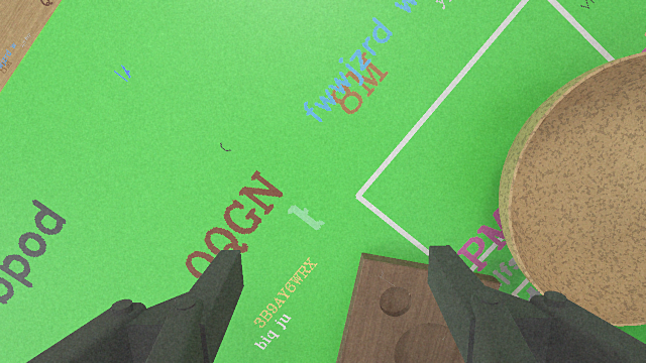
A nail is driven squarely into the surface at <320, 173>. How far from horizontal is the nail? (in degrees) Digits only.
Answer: 90
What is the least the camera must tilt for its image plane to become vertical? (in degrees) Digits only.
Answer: 78
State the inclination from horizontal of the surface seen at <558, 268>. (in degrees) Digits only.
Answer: 50
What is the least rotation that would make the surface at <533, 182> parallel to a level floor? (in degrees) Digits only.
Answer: 0
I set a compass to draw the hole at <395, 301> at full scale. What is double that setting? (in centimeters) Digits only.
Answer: 1.6
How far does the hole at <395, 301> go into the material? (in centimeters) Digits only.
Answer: 0.4
